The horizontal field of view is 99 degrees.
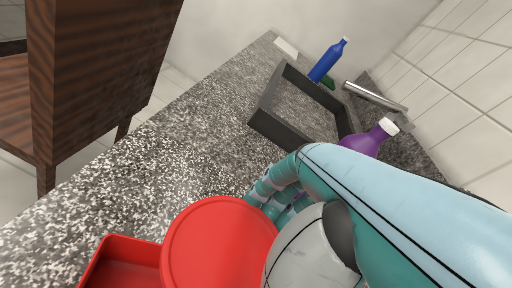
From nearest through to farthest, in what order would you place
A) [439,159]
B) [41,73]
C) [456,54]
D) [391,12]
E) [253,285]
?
[253,285] → [41,73] → [439,159] → [456,54] → [391,12]

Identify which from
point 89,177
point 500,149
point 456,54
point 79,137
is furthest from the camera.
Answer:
point 456,54

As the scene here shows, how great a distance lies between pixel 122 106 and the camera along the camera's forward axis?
0.841 metres

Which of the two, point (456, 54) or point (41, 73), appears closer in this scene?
point (41, 73)

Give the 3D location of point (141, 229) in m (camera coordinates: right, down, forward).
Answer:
(-0.183, 0.137, 0.352)

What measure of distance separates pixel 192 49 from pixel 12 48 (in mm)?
1356

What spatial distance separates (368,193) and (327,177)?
24 millimetres

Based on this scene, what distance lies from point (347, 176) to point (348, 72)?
2242 millimetres

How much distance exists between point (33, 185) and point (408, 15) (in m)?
2.671

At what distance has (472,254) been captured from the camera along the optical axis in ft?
0.156

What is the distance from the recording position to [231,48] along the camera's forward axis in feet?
7.089

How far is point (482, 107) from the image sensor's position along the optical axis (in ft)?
2.955

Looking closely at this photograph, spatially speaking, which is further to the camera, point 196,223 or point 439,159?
point 439,159

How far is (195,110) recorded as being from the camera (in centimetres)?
62.8

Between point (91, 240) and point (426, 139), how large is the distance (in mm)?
1293

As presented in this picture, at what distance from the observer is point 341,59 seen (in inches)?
79.13

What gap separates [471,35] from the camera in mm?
1189

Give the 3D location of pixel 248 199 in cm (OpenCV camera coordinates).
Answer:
(-0.7, 5.5, 21.8)

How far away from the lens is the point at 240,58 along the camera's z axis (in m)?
1.098

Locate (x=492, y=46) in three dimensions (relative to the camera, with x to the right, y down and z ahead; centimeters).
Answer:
(111.0, -45.8, 103.1)

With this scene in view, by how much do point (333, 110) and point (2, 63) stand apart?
1494 mm

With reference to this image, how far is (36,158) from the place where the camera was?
2.181 feet

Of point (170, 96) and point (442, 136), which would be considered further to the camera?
point (170, 96)
